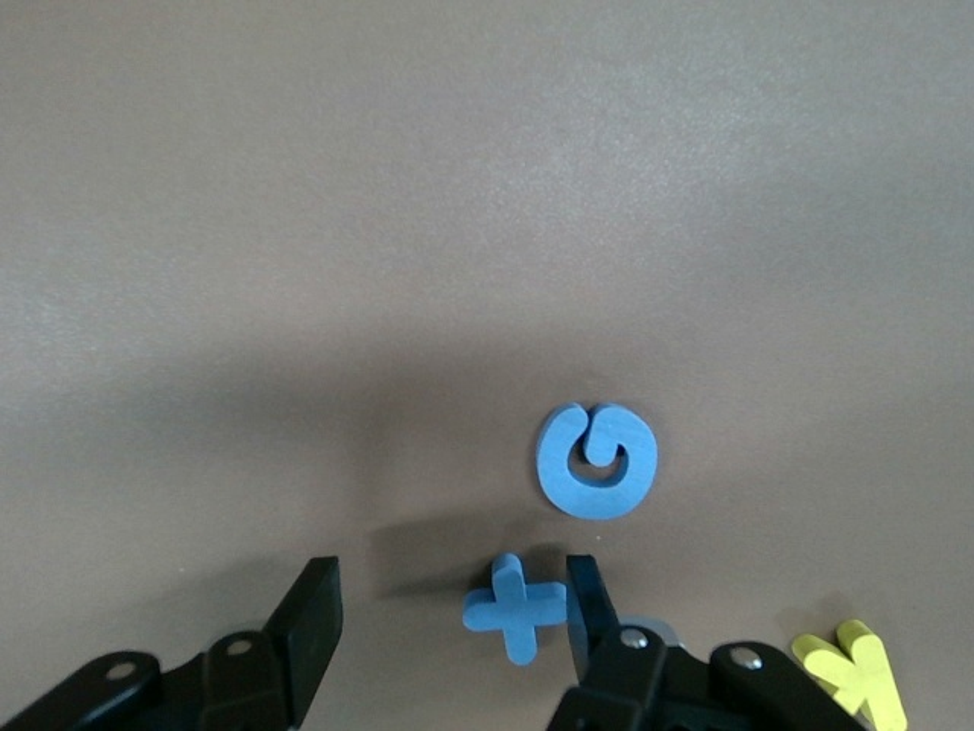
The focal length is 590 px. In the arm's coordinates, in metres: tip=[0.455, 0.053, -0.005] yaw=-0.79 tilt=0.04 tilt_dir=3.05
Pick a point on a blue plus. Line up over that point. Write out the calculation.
Blue plus: pixel (512, 608)
Spot straight below the gripper: (452, 576)
Offset right in the picture ≈ 0.016 m
Offset up in the picture ≈ -0.006 m
Picture right, in the arm's axes = (cos(yaw), sin(yaw)) = (cos(-0.79), sin(-0.79)) = (0.704, -0.710)
Picture up, in the arm's axes = (-sin(yaw), cos(yaw)) = (0.710, 0.704)
Move = offset right × picture right + offset up × picture up = 0.016 × (0.704, -0.710) + (-0.006) × (0.710, 0.704) = (0.007, -0.016) m
Target = tip + move = (0.455, 0.053) + (0.007, -0.016) = (0.462, 0.037) m
Distance to move = √(0.007² + (-0.016)²) = 0.017 m
Lined up before the move (within 0.02 m)? 0.017 < 0.02, so yes
